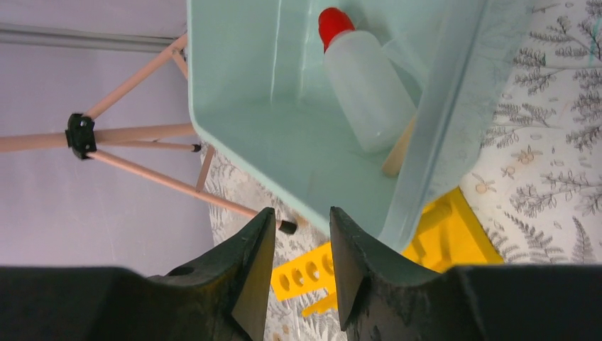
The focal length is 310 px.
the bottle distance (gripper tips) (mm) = 154
